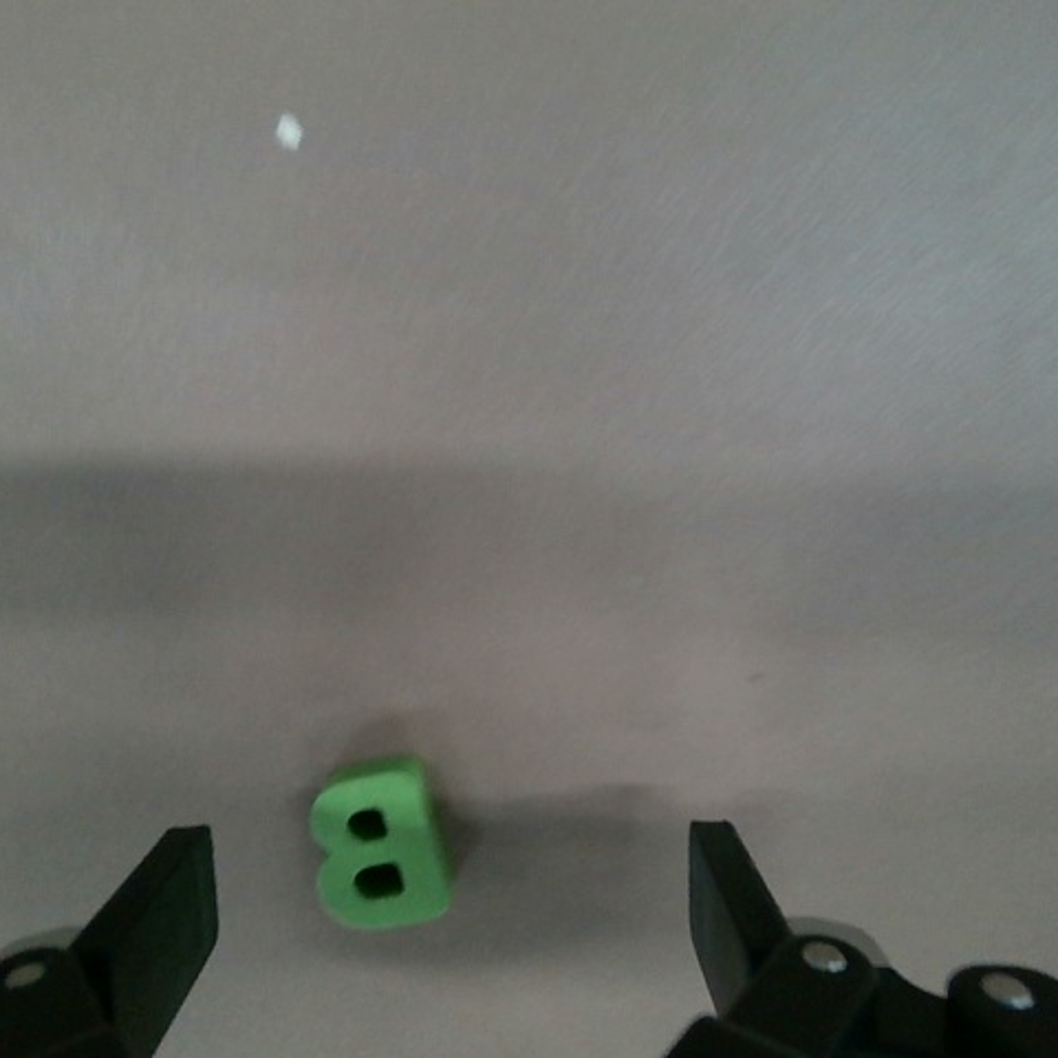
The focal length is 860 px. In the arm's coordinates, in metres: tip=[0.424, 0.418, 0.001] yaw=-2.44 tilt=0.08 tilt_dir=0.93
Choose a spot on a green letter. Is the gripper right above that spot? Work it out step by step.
Green letter: pixel (382, 880)
Where the gripper would land: (451, 842)
Gap right in the picture ≈ -0.014 m
Gap up in the picture ≈ -0.008 m
Picture right, in the arm's axes = (cos(yaw), sin(yaw)) = (cos(-2.44), sin(-2.44)) = (-0.764, -0.645)
Picture up, in the arm's axes = (-sin(yaw), cos(yaw)) = (0.645, -0.764)
Move = gap right × picture right + gap up × picture up = -0.014 × (-0.764, -0.645) + (-0.008) × (0.645, -0.764) = (0.006, 0.015) m
Target = tip + move = (0.424, 0.418) + (0.006, 0.015) = (0.430, 0.433) m
Length of the move = √(0.006² + 0.015²) = 0.016 m
Lined up (within 0.02 m)? 0.016 < 0.02, so yes
